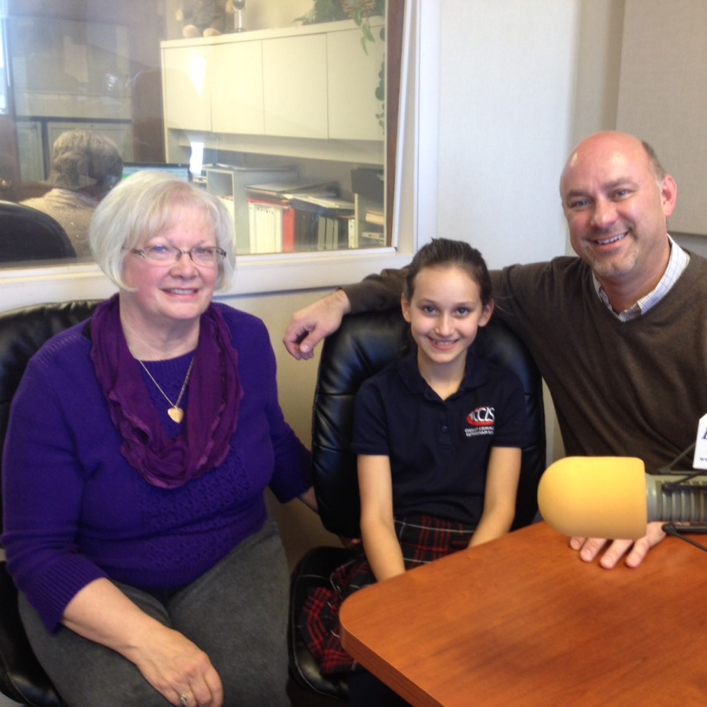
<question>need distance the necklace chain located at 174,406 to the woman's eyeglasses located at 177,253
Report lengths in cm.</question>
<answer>23cm</answer>
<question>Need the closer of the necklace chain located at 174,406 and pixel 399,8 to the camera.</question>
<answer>the necklace chain located at 174,406</answer>
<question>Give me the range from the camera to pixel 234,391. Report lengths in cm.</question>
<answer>183cm</answer>
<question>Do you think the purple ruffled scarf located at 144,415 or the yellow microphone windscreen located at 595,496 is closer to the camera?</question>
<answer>the yellow microphone windscreen</answer>
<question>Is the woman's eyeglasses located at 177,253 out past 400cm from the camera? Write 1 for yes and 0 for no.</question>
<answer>0</answer>
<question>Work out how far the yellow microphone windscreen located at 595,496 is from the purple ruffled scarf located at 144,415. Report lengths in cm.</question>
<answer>81cm</answer>
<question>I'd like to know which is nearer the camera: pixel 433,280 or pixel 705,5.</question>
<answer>pixel 433,280</answer>
